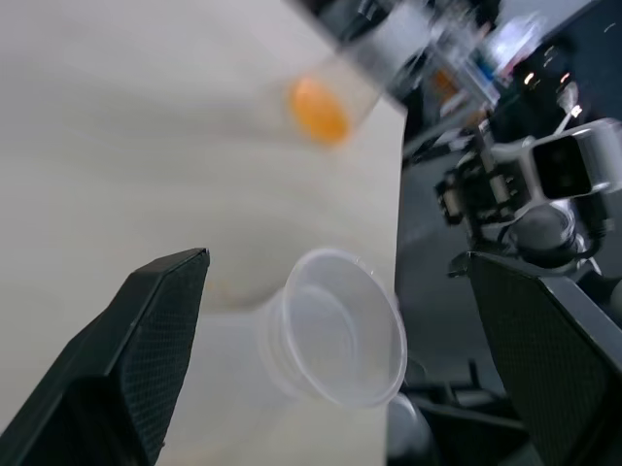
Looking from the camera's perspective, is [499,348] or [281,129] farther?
[281,129]

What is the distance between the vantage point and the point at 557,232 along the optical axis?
1.224ft

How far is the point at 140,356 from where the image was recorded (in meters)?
0.06

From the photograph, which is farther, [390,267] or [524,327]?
[390,267]

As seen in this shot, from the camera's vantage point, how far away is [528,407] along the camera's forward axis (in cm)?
7.5

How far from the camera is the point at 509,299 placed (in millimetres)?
82

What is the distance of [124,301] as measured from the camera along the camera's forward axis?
68mm

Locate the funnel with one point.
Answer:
[342,329]

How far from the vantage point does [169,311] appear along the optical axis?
75 millimetres

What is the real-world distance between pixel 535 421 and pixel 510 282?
28 millimetres

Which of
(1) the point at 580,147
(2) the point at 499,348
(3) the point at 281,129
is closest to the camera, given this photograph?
(2) the point at 499,348

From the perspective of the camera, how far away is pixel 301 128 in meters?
0.42

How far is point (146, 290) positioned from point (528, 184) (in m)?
0.27

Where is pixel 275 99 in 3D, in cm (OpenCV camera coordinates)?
(-3.9, -14.5, 41.6)

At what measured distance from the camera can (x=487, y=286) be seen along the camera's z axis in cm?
9.4

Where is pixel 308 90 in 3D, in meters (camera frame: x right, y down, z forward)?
(-0.004, -0.166, 0.445)

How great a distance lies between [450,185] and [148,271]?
274mm
